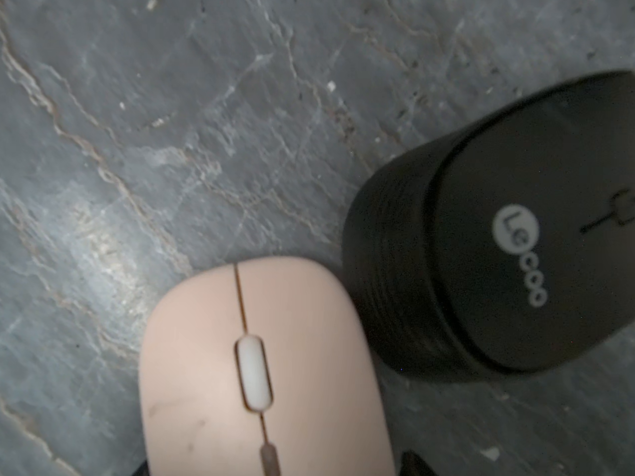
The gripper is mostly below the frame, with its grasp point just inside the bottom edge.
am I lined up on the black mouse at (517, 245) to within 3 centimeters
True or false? False
